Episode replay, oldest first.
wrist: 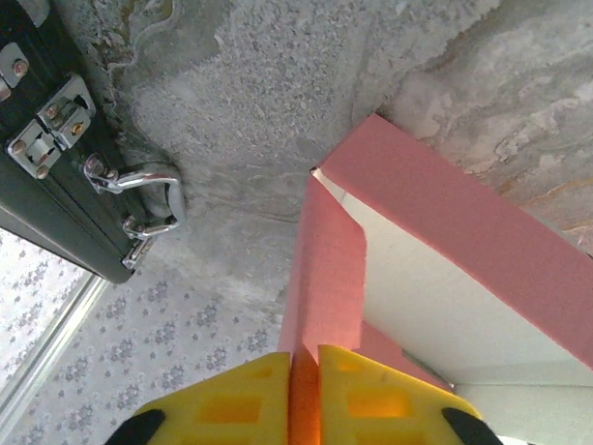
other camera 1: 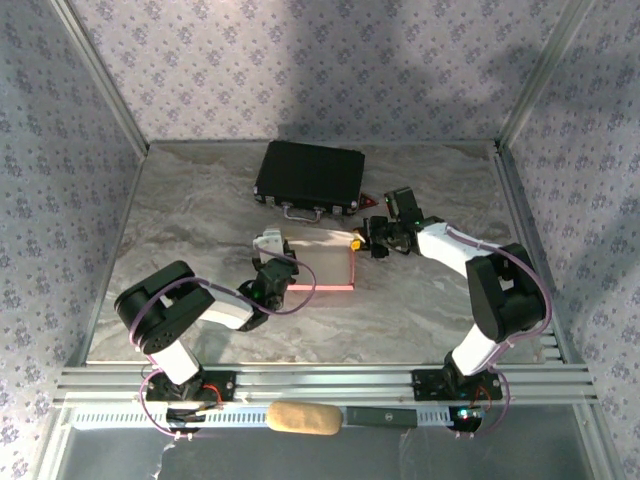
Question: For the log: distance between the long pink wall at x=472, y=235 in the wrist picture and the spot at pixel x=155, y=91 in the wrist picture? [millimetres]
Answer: 136mm

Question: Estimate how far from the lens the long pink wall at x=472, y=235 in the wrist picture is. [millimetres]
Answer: 119mm

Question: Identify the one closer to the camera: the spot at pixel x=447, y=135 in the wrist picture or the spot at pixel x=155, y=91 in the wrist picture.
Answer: the spot at pixel x=447, y=135 in the wrist picture

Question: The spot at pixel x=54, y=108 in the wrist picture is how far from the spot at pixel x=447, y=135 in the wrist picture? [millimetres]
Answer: 142mm

